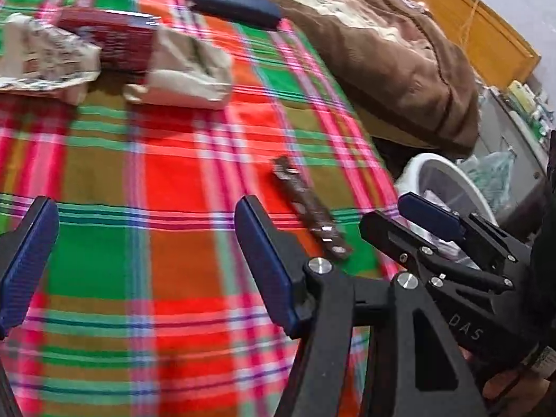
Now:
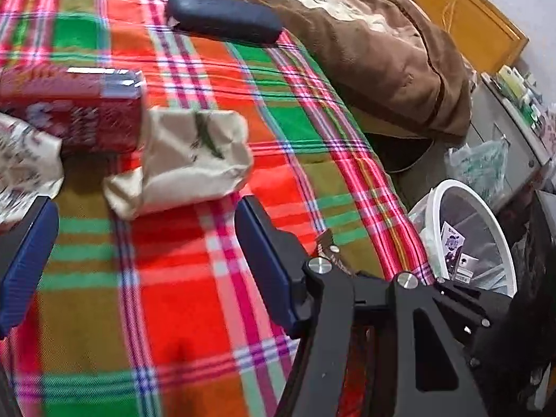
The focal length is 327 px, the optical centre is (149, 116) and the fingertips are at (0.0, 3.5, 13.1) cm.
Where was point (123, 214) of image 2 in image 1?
[136, 102]
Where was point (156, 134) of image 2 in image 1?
[162, 41]
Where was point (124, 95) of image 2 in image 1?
[145, 26]
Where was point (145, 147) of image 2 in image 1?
[153, 53]
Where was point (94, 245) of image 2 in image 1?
[112, 124]
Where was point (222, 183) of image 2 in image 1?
[208, 90]
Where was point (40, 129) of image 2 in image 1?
[86, 41]
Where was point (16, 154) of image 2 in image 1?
[68, 52]
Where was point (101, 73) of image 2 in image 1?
[130, 15]
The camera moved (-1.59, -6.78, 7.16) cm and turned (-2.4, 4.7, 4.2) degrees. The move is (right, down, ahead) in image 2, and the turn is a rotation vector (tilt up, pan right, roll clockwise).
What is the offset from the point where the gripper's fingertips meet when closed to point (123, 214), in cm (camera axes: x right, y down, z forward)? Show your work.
Match in image 1: (136, 102)
Lens distortion: small
Corrected for the turn = (136, 102) rotated by (2.4, -4.7, -4.2) degrees = (107, 90)
Disparity in y = 90 - 214 = -124 px
Pixels from centre = 90 - 116 = -26 px
Depth = (focal length * move down - pixels from centre * move ahead) / disparity = (327 * (-6.78) - (-26) * 7.16) / (-124) = (-2217.06 - (-186.16)) / (-124) = -2030.9 / (-124) = 16.4 cm
Right of the camera ≈ -1.3 cm
Down from the camera ≈ 5.1 cm
From the fingertips = (right, down, depth) - fingertips = (-1.3, 5.1, 16.4) - (0.0, 3.5, 13.1) = (-1.3, 1.6, 3.3) cm
Would closing now pinch that exact spot? no
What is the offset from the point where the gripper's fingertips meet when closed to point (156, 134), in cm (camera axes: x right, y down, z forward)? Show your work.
Match in image 1: (162, 41)
Lens distortion: small
Corrected for the turn = (162, 41) rotated by (2.4, -4.7, -4.2) degrees = (129, 27)
Disparity in y = 27 - 134 = -107 px
Pixels from centre = 27 - 116 = -89 px
Depth = (focal length * move down - pixels from centre * move ahead) / disparity = (327 * (-6.78) - (-89) * 7.16) / (-107) = (-2217.06 - (-637.24)) / (-107) = -1579.82 / (-107) = 14.8 cm
Right of the camera = (x - centre x) * depth / focal length = (156 - 149) * 14.8 / 327 = 0.3 cm
Down from the camera = (y - centre y) * depth / focal length = (134 - 116) * 14.8 / 327 = 0.8 cm
From the fingertips = (right, down, depth) - fingertips = (0.3, 0.8, 14.8) - (0.0, 3.5, 13.1) = (0.3, -2.7, 1.7) cm
Would closing now pinch that exact spot? no
